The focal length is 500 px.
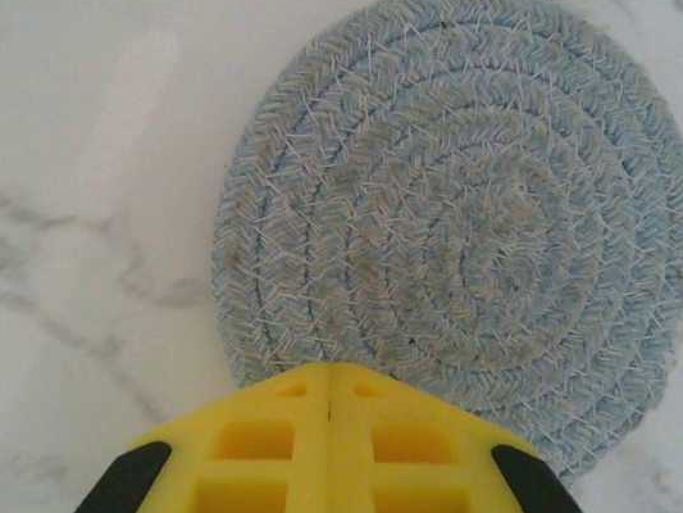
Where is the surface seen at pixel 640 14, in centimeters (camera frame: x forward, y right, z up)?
(11.6, 6.9, 5.6)

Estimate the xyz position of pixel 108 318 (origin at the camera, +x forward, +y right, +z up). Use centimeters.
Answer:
(8.9, -4.2, -1.1)

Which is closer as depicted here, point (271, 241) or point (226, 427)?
point (226, 427)

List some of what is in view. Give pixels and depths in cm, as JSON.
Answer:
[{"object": "blue coaster", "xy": [455, 223], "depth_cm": 9.9}]

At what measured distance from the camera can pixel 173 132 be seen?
9.1cm

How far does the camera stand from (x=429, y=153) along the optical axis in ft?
0.317

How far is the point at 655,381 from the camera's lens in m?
0.109

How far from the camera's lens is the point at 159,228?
91mm

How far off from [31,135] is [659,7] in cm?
13.8

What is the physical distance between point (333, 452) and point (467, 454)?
1.7 centimetres

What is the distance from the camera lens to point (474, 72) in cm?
9.7

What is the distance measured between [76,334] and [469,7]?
0.096 metres

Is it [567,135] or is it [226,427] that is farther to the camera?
[567,135]

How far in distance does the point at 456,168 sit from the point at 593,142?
1.19 inches

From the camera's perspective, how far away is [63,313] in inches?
3.44

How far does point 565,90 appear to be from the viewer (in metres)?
0.101

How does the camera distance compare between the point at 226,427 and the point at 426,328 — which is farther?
the point at 426,328

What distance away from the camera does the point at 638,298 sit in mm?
107
